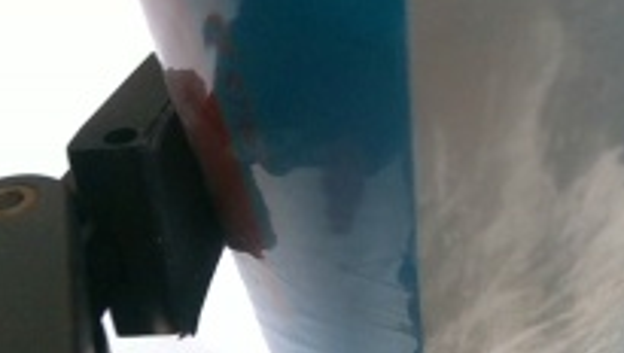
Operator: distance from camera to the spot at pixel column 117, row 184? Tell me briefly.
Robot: Somewhere near 0.08 m.
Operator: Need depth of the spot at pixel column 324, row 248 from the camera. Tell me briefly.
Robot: 0.07 m.
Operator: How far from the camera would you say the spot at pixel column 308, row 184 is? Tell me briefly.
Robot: Somewhere near 0.07 m.
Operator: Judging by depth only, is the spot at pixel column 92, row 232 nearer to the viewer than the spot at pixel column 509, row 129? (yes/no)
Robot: no
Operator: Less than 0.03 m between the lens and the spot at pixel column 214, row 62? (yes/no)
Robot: no
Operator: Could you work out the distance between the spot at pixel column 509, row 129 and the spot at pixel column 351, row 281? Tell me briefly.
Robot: It comes to 0.03 m.
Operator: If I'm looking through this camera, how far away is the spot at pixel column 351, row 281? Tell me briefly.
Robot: Maybe 0.08 m.
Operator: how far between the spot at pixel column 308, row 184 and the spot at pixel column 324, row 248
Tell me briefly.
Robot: My estimate is 0.01 m.
